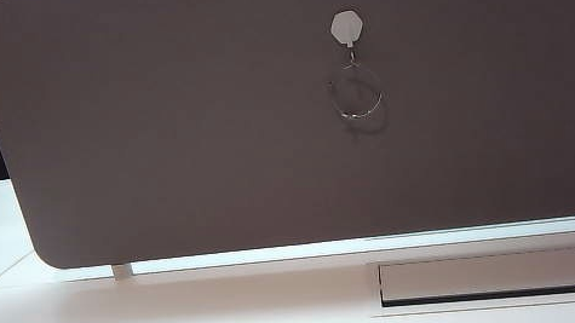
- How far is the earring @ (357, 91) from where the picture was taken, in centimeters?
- roughly 57.3 centimeters
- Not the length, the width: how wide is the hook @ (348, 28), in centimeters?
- roughly 3.0 centimeters
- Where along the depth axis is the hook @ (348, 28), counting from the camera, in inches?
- roughly 21.8 inches
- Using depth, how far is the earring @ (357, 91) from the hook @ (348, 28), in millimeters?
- roughly 63 millimeters
